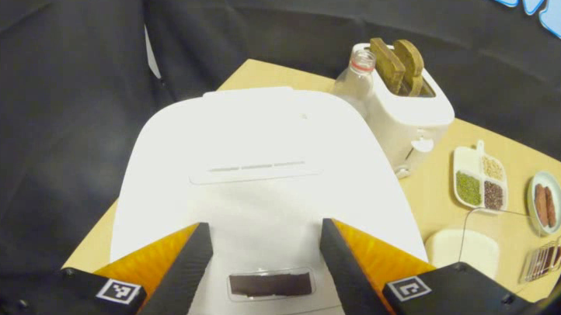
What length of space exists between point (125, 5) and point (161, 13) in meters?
0.126

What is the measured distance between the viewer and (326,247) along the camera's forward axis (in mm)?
150

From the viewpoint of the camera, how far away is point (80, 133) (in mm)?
585

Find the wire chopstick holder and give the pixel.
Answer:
(544, 259)

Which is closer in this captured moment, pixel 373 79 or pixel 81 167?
pixel 373 79

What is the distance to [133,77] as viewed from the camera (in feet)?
2.202

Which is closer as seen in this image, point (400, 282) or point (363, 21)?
point (400, 282)

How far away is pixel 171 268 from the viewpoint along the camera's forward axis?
0.322 ft

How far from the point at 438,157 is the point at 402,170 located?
6.21 inches

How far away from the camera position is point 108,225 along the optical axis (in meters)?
0.339

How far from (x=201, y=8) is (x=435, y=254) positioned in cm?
78.0

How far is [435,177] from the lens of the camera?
43.7cm

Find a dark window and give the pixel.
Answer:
(270, 284)

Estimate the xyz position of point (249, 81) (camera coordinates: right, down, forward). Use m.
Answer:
(-0.077, -0.211, 0.580)

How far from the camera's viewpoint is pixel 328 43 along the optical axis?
52.8cm

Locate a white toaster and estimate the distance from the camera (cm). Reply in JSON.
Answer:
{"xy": [405, 109], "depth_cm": 30.4}

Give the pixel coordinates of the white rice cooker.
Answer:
(262,150)

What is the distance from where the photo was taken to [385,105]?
1.008ft

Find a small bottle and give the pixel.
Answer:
(353, 72)

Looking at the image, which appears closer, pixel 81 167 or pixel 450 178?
pixel 450 178

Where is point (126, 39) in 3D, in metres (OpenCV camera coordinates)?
(-0.471, -0.392, 0.568)

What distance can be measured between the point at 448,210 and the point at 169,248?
46.8 cm
